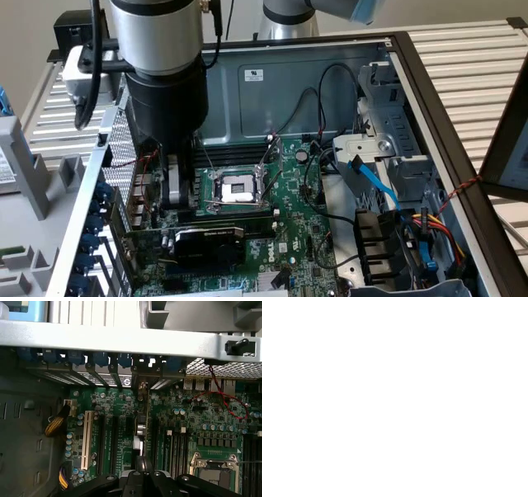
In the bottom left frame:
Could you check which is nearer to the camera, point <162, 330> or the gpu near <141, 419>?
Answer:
point <162, 330>
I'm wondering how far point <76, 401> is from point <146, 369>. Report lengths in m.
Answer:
approximately 0.146m
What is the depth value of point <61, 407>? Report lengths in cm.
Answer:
approximately 24.1cm
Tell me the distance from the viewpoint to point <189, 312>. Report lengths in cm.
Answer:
approximately 27.2cm
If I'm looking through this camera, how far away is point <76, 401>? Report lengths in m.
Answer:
approximately 0.247m
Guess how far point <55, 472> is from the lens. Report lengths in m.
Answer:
approximately 0.228m
